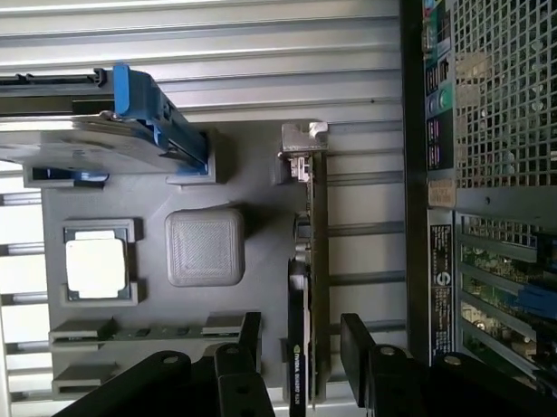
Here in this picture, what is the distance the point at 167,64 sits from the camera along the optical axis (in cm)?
27.6

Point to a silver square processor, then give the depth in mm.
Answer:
(95,268), 256 mm

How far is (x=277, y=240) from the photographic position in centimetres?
27.4

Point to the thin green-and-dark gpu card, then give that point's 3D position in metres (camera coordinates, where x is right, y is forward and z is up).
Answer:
(309,266), at (0.017, 0.198, -0.032)

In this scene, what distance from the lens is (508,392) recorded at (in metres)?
0.083

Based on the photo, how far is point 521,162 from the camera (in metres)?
0.163

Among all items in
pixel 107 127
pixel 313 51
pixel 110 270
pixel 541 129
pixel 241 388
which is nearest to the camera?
pixel 241 388

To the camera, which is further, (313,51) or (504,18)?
(313,51)

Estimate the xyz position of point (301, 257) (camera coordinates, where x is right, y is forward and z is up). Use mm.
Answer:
(13, 201, -28)

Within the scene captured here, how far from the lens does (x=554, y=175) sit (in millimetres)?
145

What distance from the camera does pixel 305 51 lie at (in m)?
0.276

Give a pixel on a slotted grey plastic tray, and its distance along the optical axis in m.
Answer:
(258, 184), 0.273 m

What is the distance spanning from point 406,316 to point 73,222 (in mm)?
264

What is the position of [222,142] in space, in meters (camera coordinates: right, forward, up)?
(-0.043, 0.271, 0.050)

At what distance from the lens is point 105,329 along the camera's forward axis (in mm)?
257

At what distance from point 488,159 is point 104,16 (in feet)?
0.944

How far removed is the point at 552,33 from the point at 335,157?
154 millimetres

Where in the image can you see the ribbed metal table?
(213, 48)

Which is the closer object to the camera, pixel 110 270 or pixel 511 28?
pixel 511 28

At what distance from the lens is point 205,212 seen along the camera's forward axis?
13.4cm

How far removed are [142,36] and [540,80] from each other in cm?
26.1
